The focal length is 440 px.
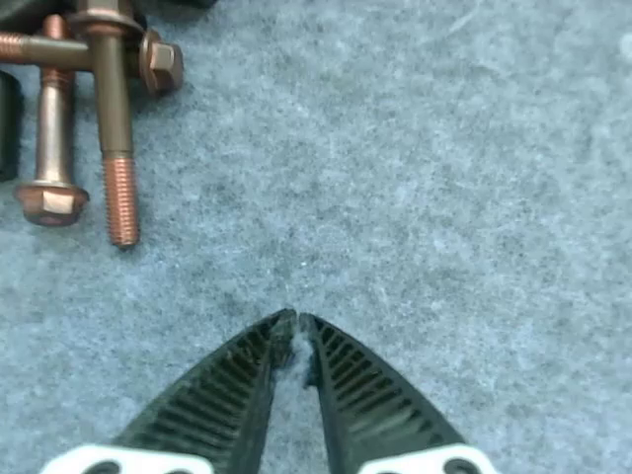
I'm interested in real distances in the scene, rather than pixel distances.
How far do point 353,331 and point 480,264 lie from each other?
44 millimetres

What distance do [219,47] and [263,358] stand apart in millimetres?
106

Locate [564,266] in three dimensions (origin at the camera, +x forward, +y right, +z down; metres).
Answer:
(0.133, 0.071, 0.009)

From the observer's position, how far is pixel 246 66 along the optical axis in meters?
0.150

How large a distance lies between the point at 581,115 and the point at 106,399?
171mm

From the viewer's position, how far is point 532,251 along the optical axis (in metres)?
0.135

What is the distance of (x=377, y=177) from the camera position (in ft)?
0.464

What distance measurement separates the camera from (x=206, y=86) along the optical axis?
15.0cm

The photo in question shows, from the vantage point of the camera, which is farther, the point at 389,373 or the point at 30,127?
the point at 30,127

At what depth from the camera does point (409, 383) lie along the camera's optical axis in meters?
0.097

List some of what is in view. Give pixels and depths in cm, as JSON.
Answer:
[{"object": "grey desk", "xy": [474, 148], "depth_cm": 14.1}]

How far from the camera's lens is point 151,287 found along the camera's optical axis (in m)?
0.141

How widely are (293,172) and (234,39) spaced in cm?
5.2

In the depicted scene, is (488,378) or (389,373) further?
(488,378)

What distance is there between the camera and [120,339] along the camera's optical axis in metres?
0.139

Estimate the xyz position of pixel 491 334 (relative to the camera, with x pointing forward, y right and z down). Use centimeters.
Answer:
(13.2, 4.8, 2.9)

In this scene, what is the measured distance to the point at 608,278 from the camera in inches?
5.19

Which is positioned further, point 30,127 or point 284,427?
point 30,127
